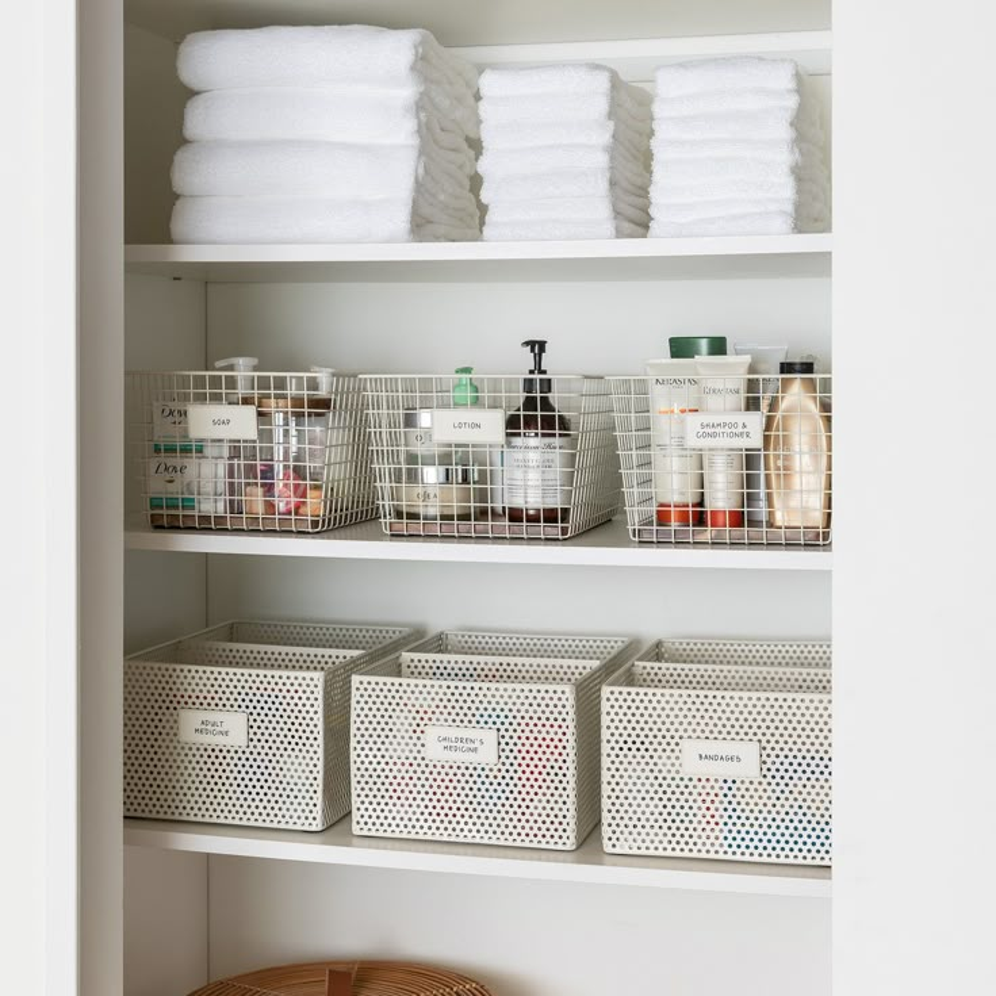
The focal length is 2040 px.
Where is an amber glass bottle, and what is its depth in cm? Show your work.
Position in the image: (537, 451)
Edge pixels: (536, 338), (539, 521)
Apparent size = √((539 − 536)² + (521 − 338)²) = 183 px
True size ≈ 21.0 cm
Distance from the camera = focal length × true size ÷ apparent size = 2040 × 21.0 ÷ 183 = 234.1 cm
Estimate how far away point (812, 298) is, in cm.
256.7
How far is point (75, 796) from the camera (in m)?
2.146
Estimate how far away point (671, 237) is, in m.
2.233
